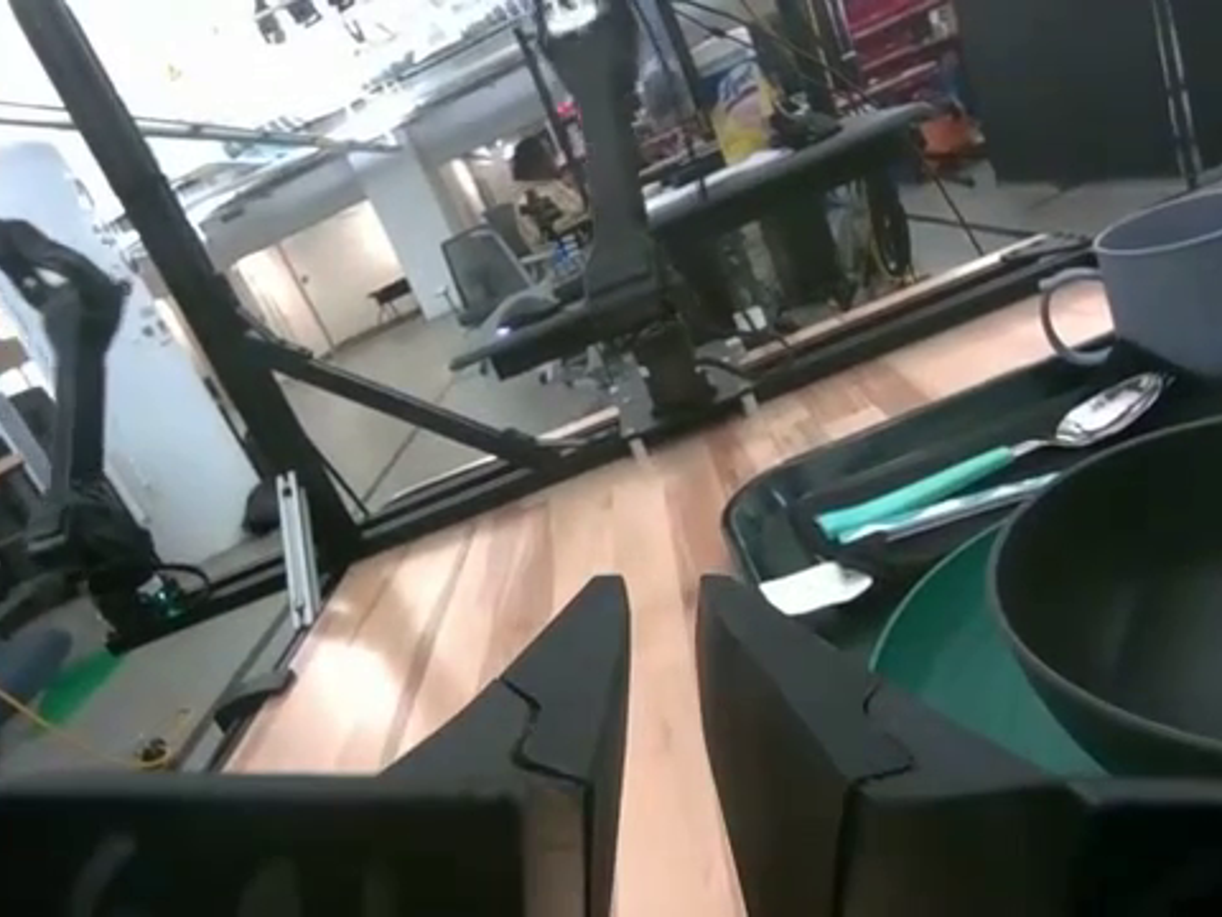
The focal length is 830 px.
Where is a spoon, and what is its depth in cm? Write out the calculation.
Position in the image: (1118, 406)
Endpoints: (830, 536), (1167, 386)
Span in the image = √((1167 − 830)² + (536 − 386)²) = 369 px
Physical span ≈ 19.8 cm
Distance from the camera = focal length × physical span / span in the image = 830 × 19.8 / 369 = 44.5 cm
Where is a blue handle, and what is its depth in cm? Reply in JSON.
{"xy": [989, 462], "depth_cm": 45.7}
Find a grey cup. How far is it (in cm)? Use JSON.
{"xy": [1197, 255], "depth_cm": 42.3}
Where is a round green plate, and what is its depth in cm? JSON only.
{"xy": [943, 653], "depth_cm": 31.5}
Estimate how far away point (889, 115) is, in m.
1.20
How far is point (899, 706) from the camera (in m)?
0.07
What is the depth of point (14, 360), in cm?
391.1
